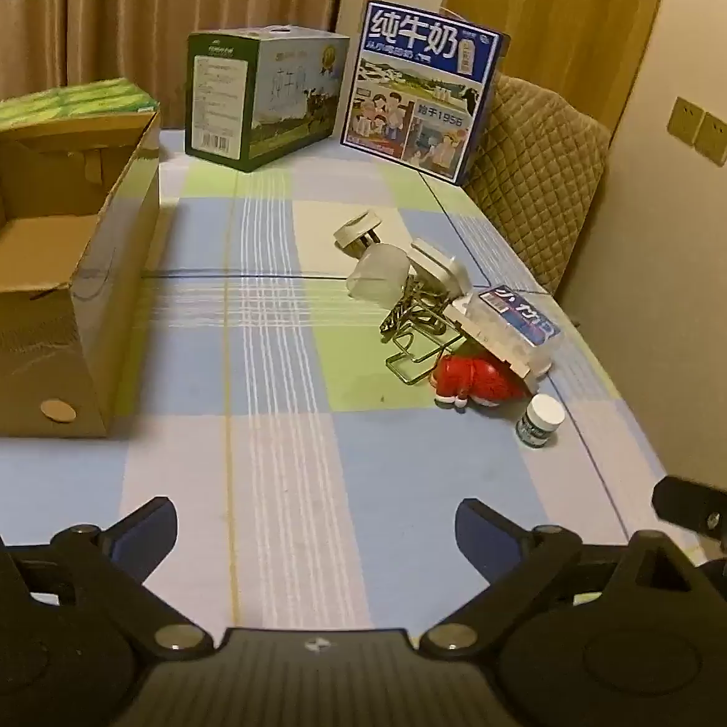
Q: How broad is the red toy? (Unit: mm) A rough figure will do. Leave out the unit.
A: 38
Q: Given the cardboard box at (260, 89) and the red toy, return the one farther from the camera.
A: cardboard box
